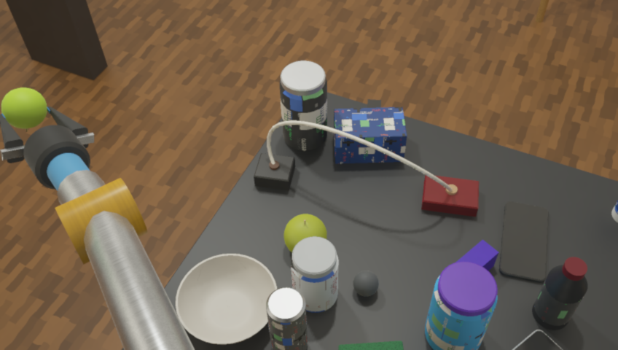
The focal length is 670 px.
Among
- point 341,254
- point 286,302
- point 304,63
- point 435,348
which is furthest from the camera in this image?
point 304,63

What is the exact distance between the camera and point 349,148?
1182 mm

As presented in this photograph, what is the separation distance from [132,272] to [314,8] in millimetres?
2137

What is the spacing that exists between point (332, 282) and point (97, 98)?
163.2 cm

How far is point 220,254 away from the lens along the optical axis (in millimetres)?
1095

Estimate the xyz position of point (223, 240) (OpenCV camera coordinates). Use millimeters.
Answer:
(-143, 109, 1112)

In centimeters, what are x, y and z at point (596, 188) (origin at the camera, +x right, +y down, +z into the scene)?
(50.2, 2.4, 116.6)

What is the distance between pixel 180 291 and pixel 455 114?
1472 mm

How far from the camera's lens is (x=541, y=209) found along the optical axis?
3.703ft

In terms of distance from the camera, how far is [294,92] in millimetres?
1127

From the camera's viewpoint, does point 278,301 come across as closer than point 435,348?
Yes

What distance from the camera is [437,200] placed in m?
1.12

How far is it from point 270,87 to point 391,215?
51.35 inches

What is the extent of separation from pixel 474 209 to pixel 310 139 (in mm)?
313

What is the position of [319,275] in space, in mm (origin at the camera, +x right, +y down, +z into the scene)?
(15, 142, 942)

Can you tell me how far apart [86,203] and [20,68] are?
76.25 inches

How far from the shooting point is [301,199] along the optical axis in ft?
3.82

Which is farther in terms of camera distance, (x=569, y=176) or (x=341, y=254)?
(x=569, y=176)

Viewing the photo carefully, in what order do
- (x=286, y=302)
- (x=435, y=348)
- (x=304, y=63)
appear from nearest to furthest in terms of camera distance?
(x=286, y=302) < (x=435, y=348) < (x=304, y=63)

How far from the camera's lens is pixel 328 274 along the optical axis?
37.50 inches

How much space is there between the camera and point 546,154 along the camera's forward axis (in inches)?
83.80

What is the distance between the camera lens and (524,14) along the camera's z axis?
2592 millimetres

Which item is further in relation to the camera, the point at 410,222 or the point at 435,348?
the point at 410,222
